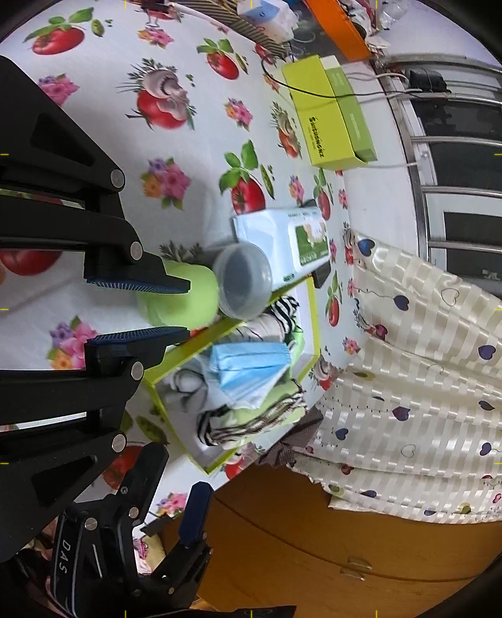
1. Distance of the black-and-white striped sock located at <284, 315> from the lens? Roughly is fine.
28 cm
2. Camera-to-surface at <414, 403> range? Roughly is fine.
48 cm
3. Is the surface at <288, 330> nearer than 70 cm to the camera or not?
Yep
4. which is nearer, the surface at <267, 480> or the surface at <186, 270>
The surface at <186, 270>
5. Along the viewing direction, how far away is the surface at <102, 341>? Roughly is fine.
7 cm
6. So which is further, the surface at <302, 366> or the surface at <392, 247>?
The surface at <392, 247>
